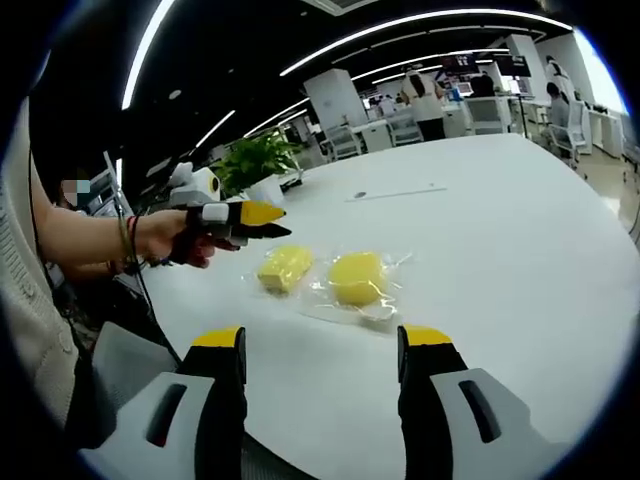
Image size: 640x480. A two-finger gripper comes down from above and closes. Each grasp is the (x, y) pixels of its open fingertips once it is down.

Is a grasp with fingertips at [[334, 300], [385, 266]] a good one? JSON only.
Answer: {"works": true}

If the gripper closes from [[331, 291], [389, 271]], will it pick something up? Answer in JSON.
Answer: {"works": true}

